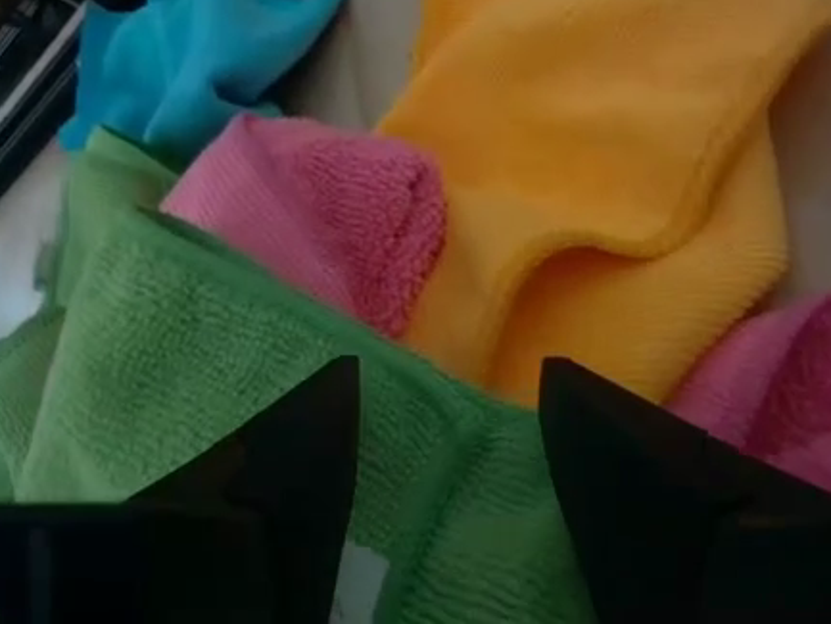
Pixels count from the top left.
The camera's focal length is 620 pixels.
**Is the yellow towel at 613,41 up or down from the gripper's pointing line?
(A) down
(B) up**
(B)

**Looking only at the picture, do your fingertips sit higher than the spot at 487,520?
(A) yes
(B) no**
(A)

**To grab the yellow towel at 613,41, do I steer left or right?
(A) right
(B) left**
(A)

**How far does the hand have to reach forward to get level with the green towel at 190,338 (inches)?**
1.0in.

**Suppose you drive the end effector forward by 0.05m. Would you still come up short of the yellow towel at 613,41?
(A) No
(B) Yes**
(B)

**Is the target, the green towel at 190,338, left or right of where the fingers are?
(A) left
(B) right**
(A)

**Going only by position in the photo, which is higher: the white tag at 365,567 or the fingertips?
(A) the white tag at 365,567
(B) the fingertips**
(B)

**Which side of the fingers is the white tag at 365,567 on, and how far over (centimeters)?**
1.7cm to the left.

